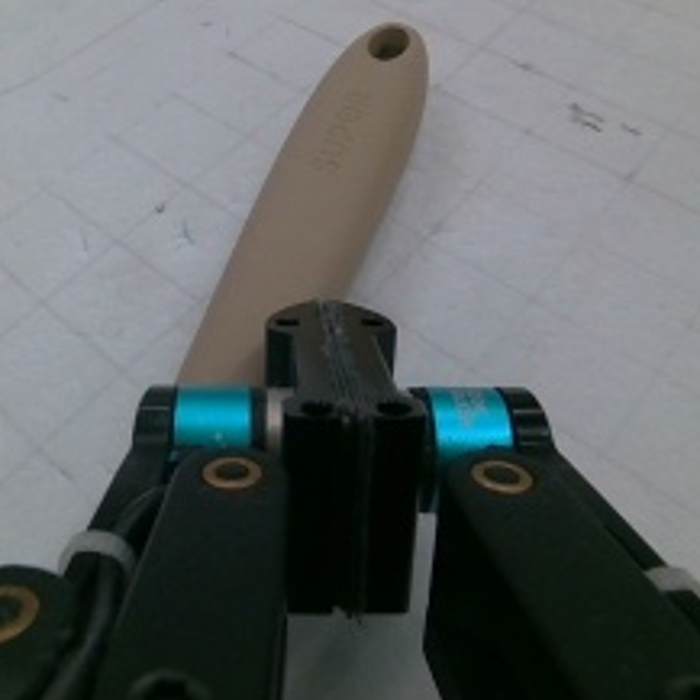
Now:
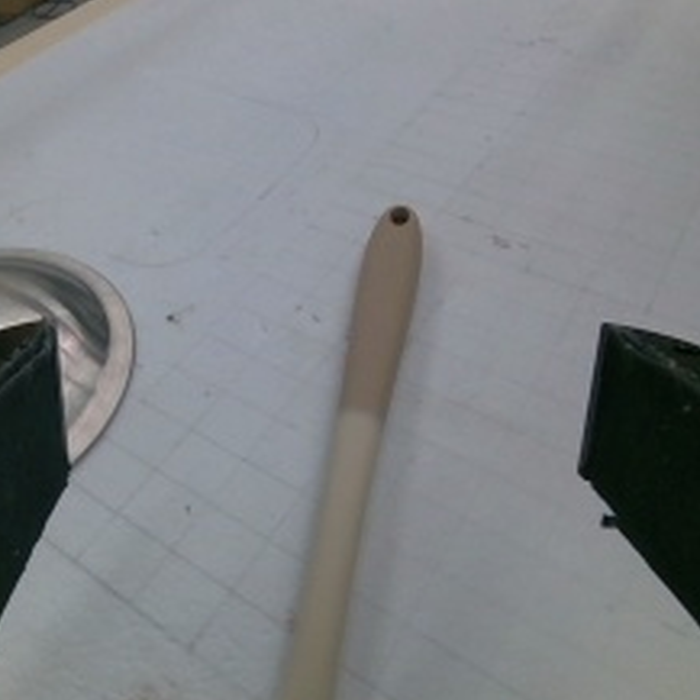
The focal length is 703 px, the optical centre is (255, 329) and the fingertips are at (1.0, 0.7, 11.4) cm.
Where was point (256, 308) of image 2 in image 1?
[84, 200]
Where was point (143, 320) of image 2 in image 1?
out of view
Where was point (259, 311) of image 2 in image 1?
[88, 207]
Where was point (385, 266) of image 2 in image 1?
[339, 135]
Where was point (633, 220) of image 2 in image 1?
out of view
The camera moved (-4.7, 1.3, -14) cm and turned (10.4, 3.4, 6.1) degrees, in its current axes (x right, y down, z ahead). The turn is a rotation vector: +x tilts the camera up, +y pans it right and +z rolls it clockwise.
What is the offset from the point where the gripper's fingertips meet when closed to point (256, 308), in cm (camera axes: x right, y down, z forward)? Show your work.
Same point in image 1: (84, 200)
Lens distortion: small
Without the rotation = (84, 200) rotated by (-10.4, -3.4, -6.1) degrees = (36, 349)
Shift in x = 36 - 256 = -220 px
Pixels from centre = 36 - 255 = -219 px
Depth = (focal length * move right - pixels from centre * move ahead) / shift = (703 * (-4.7) - (-219) * (-14)) / (-220) = (-3304.1 - 3066) / (-220) = -6370.1 / (-220) = 29.0 cm
Right of the camera = (x - centre x) * depth / focal length = (256 - 255) * 29.0 / 703 = 0.0 cm
Down from the camera = (y - centre y) * depth / focal length = (308 - 329) * 29.0 / 703 = -0.9 cm
From the fingertips = (right, down, depth) - fingertips = (0.0, -0.9, 29.0) - (1.0, 0.7, 11.4) = (-1.0, -1.6, 17.6) cm
Would closing now pinch that exact spot? no
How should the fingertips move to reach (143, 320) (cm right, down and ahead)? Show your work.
Same point in image 1: out of view, so can't triangulate
Depth by eye: about 29.0 cm
Right of the camera = (x - centre x) * depth / focal length = (143 - 255) * 29.0 / 703 = -4.6 cm
Down from the camera = (y - centre y) * depth / focal length = (320 - 329) * 29.0 / 703 = -0.4 cm
From the fingertips = (right, down, depth) - fingertips = (-4.6, -0.4, 29.0) - (1.0, 0.7, 11.4) = (-5.6, -1.1, 17.6) cm
Would closing now pinch that exact spot? no
